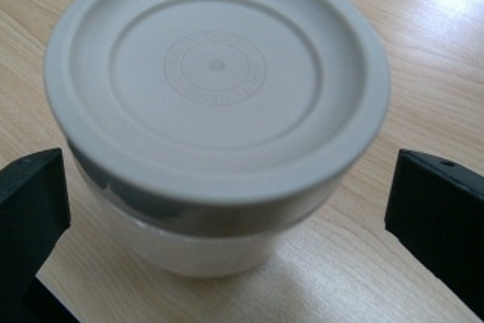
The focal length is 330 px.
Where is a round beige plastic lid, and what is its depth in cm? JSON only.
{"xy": [217, 73], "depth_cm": 8.4}
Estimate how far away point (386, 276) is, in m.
0.134
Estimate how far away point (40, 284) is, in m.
0.129
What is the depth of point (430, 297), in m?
0.130
